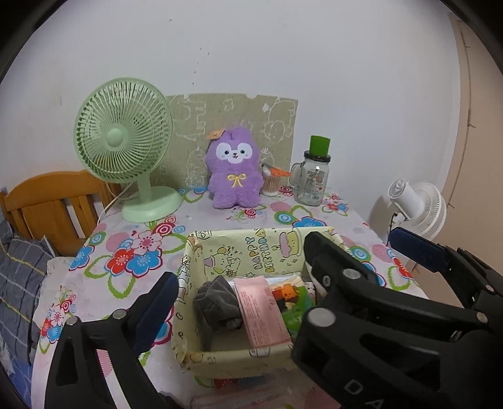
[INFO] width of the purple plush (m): 0.119
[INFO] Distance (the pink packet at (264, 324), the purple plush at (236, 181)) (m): 0.348
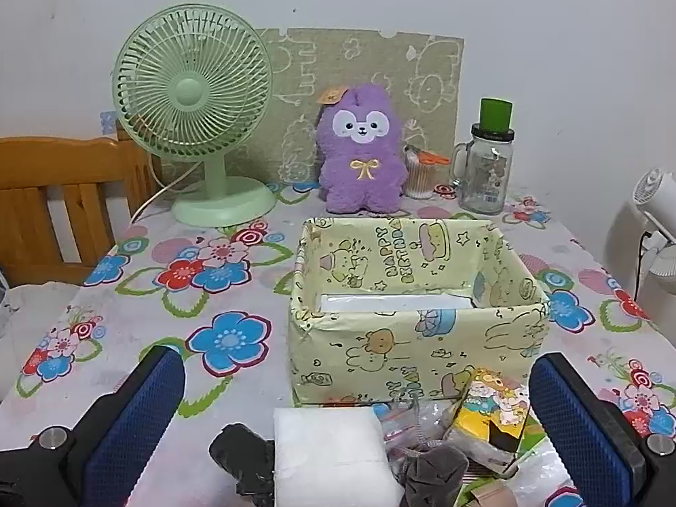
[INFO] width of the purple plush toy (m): 0.126
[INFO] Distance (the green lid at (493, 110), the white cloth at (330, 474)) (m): 0.566
